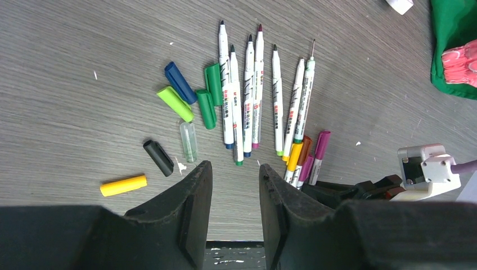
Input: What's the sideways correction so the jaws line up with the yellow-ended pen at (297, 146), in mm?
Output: I'd say 79 millimetres right.
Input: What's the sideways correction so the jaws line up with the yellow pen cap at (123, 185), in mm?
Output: I'd say 110 millimetres left.
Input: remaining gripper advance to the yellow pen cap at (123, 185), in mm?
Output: Approximately 33 millimetres.
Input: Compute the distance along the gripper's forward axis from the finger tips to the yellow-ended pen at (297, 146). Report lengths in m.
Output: 0.111 metres more.
